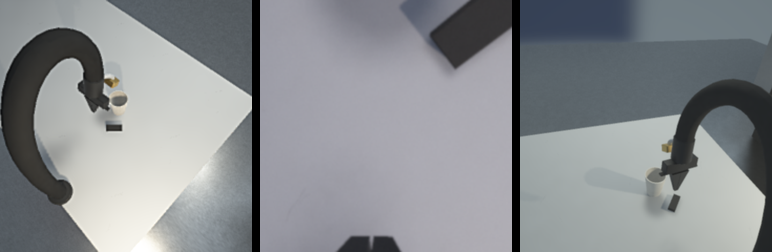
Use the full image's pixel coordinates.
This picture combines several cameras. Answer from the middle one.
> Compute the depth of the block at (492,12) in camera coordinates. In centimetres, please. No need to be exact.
22 cm from the camera.
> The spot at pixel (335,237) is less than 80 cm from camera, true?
yes
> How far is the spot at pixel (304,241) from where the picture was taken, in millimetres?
Maybe 336 mm.
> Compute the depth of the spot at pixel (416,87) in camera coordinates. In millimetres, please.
Somewhere near 257 mm.
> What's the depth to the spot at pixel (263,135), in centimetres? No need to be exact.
Maybe 29 cm.
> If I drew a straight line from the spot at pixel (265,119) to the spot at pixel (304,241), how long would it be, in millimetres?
The distance is about 127 mm.
